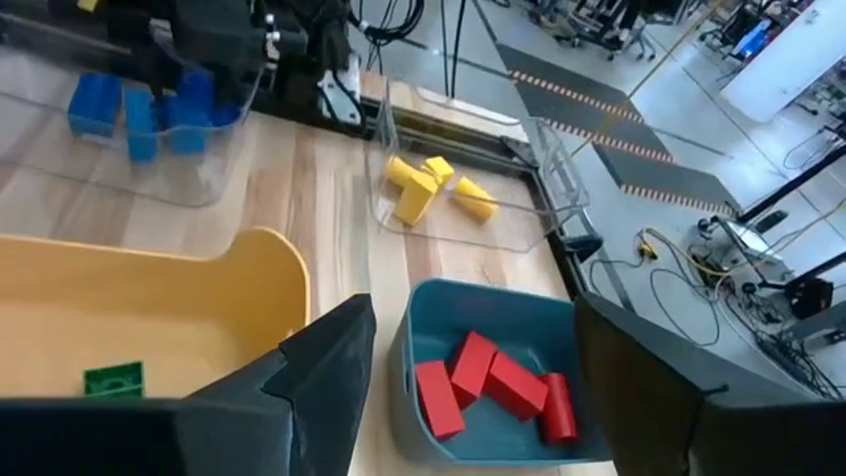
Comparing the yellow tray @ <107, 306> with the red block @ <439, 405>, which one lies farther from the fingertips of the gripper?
yellow tray

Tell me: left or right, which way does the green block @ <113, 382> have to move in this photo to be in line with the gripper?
right

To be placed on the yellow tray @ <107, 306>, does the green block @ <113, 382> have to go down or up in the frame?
up

